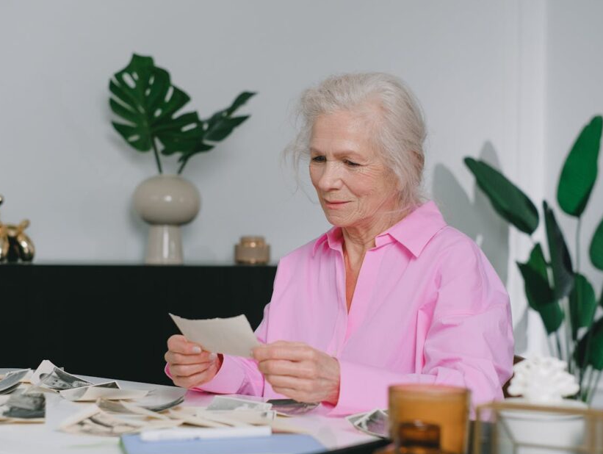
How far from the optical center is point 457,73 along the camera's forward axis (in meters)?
3.92

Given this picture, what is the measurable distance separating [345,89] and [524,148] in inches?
86.1

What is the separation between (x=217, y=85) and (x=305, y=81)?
15.8 inches

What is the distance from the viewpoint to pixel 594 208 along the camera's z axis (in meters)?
3.76

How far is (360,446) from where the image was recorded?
44.4 inches

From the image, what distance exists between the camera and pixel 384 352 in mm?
1782

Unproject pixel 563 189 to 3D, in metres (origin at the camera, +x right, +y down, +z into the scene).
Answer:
(1.03, -0.15, 3.36)

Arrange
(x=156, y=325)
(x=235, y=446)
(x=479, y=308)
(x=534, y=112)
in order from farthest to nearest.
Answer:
(x=534, y=112) > (x=156, y=325) > (x=479, y=308) > (x=235, y=446)

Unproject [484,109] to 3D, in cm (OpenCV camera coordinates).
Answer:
(83, -54, 391)

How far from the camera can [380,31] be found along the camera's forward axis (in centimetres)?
397

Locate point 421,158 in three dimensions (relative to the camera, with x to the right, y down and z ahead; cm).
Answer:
(28, -16, 198)

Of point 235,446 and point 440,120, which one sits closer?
point 235,446

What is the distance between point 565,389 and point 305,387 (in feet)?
1.76

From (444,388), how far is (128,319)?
93.8 inches

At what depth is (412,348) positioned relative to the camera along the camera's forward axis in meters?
1.77

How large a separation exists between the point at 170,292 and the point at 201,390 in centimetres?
154

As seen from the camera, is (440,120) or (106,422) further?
(440,120)

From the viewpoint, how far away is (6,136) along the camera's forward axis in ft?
11.6

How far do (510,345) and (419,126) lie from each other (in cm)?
55

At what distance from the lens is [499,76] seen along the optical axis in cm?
391

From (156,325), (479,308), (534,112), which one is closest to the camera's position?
(479,308)

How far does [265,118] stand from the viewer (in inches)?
155

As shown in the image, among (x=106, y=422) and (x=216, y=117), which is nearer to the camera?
(x=106, y=422)
